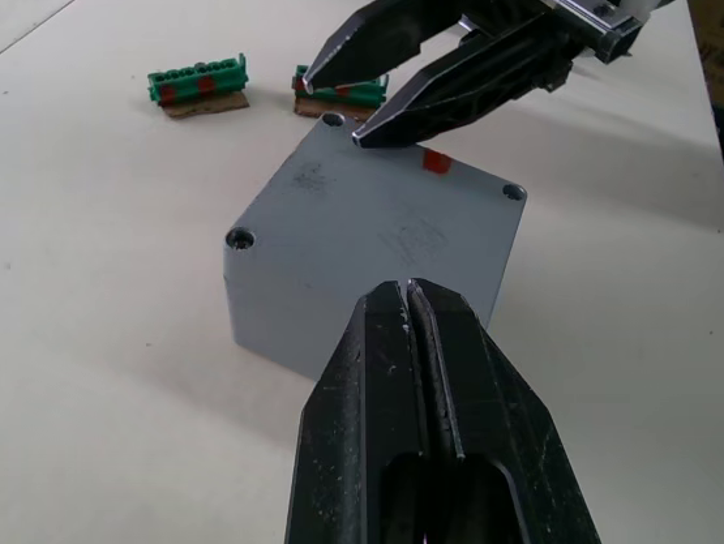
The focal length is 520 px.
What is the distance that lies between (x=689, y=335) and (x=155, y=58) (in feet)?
0.972

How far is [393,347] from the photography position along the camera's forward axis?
0.234 feet

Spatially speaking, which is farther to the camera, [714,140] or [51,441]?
[714,140]

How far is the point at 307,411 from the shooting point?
6.6 cm

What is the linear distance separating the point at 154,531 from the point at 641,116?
1.087ft

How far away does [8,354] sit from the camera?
0.172 meters

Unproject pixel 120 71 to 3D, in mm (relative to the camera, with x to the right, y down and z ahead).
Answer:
(-127, -106, 264)

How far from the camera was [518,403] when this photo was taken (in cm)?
6.6

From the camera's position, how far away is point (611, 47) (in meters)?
0.151

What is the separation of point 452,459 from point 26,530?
0.478 feet

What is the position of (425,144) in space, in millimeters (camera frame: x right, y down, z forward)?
(33, -66, 266)

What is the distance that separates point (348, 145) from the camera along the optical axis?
0.566 feet

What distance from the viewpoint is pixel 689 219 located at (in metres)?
0.267

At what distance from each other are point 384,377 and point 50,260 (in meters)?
0.179

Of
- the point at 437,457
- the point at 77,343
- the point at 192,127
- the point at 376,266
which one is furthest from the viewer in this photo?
the point at 192,127

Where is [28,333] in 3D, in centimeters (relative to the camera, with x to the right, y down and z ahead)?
(-11.7, 2.1, 17.7)

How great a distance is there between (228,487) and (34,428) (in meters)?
0.064

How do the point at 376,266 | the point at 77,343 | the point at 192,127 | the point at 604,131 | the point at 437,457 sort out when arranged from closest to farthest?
the point at 437,457, the point at 376,266, the point at 77,343, the point at 192,127, the point at 604,131

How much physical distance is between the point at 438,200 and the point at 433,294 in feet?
0.280

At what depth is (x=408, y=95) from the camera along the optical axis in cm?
16.3

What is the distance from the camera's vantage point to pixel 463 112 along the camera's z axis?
169 mm

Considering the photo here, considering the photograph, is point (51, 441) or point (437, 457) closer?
point (437, 457)

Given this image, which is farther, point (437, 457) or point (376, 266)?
point (376, 266)
